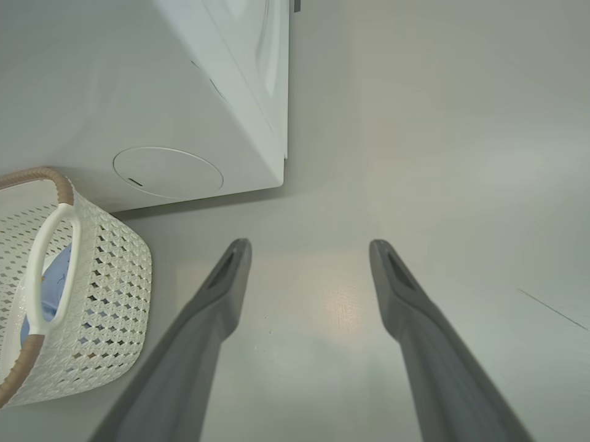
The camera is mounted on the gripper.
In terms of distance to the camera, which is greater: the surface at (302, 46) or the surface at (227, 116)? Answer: The surface at (302, 46)
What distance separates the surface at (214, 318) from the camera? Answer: 3.1 inches
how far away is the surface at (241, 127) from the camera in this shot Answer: 10.6 inches
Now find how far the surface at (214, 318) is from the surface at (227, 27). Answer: 10.3 inches
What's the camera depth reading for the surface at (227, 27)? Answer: 10.2 inches
